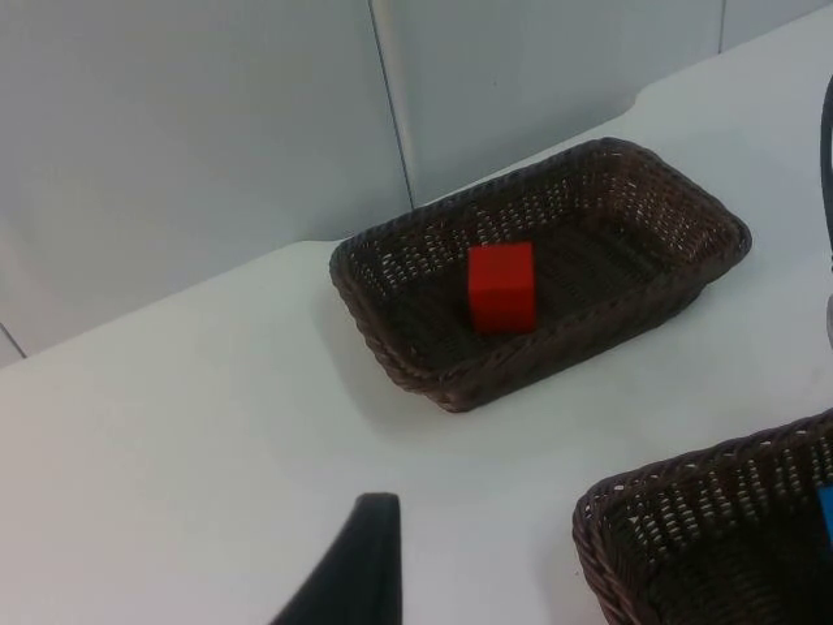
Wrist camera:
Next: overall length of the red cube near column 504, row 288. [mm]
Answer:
71
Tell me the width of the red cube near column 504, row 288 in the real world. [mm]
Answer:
50
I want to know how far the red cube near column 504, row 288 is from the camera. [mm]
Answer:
597
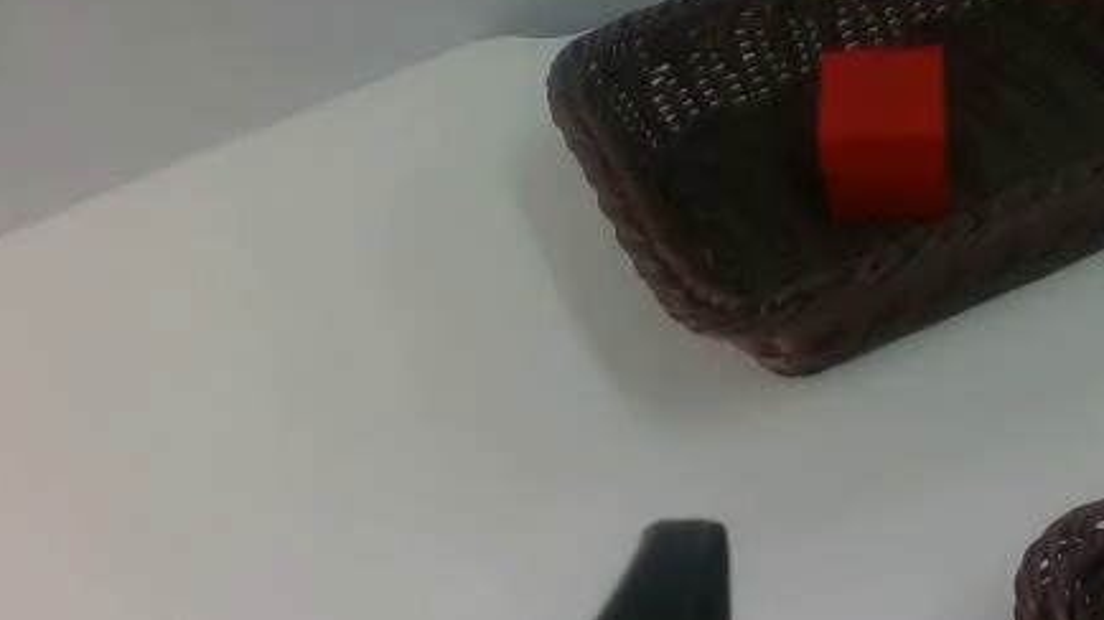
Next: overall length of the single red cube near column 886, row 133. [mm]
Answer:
70
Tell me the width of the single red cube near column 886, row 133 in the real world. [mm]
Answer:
50
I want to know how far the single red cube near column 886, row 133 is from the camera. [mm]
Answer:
598
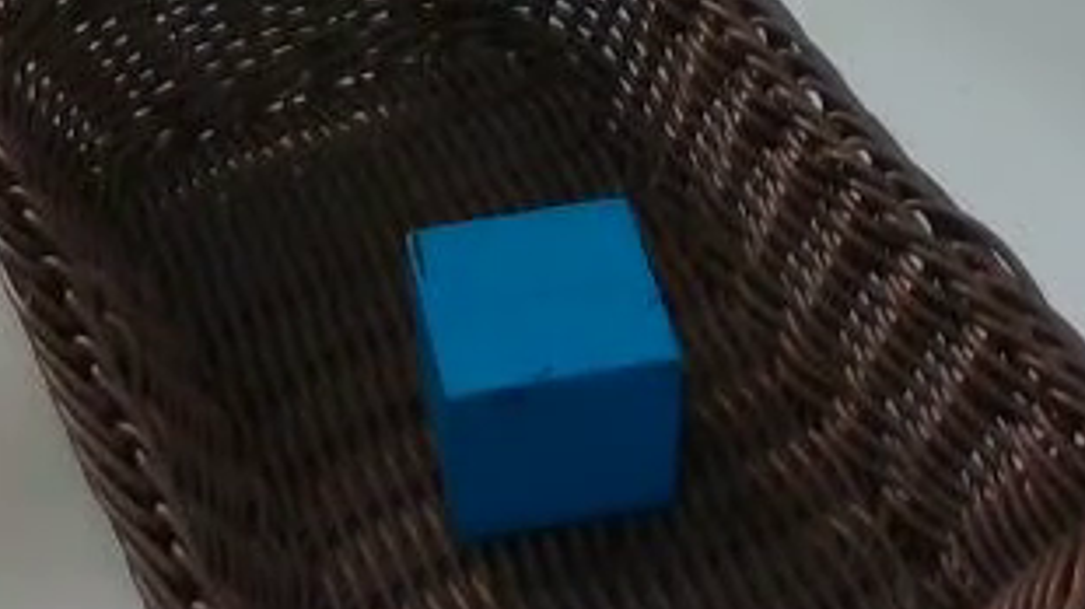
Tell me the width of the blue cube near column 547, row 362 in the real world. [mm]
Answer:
55
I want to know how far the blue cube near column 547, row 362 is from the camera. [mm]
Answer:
441
